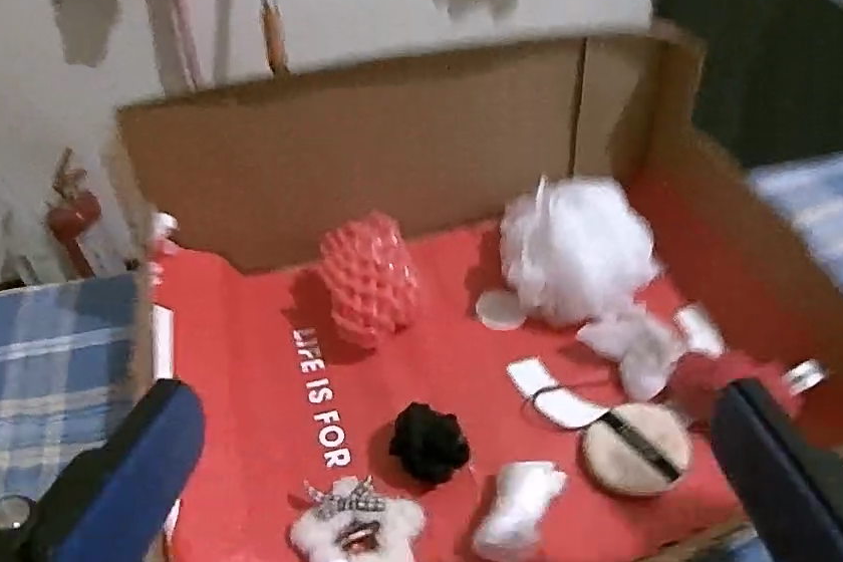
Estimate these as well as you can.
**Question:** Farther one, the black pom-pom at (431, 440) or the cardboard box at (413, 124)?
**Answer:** the cardboard box

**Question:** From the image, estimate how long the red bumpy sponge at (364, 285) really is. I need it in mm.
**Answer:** around 70 millimetres

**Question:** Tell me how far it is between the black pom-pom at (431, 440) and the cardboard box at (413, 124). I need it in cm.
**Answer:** around 18.3 centimetres

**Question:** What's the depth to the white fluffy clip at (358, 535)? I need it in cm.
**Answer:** around 24.5 centimetres

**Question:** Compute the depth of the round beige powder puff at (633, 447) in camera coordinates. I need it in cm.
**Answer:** around 28.3 centimetres

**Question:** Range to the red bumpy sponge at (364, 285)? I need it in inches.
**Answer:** around 12.7 inches

